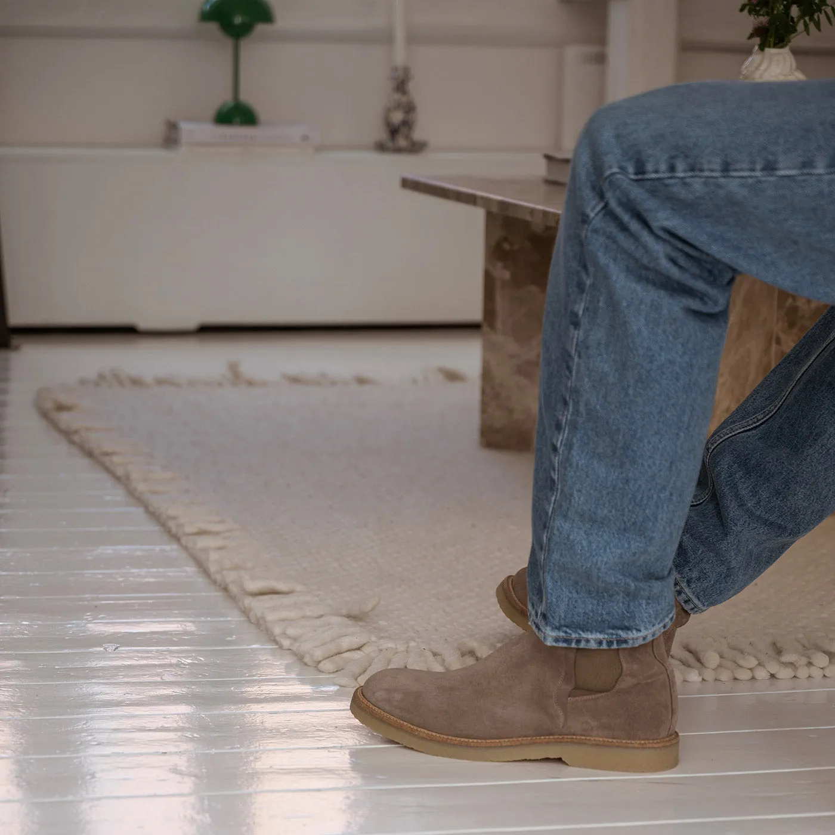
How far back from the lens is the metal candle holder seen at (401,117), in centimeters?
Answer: ~362.8 cm
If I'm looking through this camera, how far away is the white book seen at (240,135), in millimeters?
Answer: ~3487 mm
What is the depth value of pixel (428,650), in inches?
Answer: ~72.5 in
